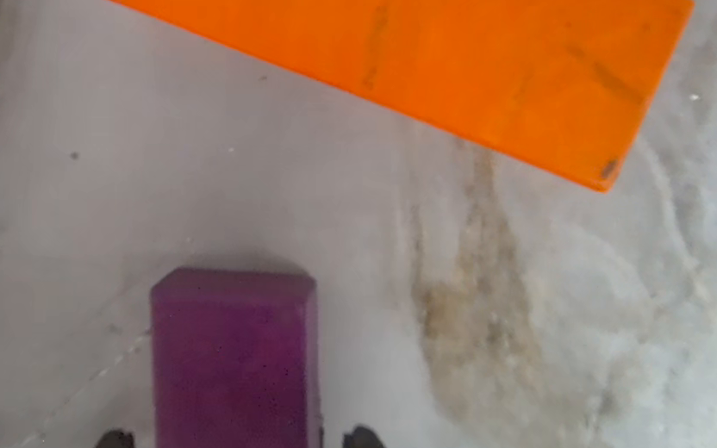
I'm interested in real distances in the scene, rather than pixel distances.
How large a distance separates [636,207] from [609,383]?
0.028 metres

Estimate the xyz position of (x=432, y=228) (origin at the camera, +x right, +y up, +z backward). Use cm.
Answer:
(1.2, 0.0, -10.7)

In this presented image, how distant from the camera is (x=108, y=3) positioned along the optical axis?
0.321 ft

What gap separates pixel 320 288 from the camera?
0.360ft

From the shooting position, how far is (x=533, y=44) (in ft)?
0.281

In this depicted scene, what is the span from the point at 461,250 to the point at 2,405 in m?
0.099

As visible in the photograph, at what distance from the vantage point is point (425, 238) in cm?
10.7

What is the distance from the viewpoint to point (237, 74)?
10.1 centimetres

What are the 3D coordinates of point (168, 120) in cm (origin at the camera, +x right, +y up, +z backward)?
(-3.6, 1.8, -10.3)

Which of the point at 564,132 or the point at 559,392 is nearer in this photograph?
the point at 564,132

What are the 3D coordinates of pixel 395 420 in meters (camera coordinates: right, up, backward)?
(0.005, -0.032, -0.115)

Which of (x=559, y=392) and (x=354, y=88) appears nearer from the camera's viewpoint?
(x=354, y=88)

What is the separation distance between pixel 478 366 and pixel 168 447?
5.4 cm

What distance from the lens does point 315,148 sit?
104 millimetres

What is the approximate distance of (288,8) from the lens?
0.279 ft

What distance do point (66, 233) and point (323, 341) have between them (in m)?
0.054

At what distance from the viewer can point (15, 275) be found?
0.365 ft

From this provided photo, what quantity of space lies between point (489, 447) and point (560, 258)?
0.112ft

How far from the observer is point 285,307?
0.284ft
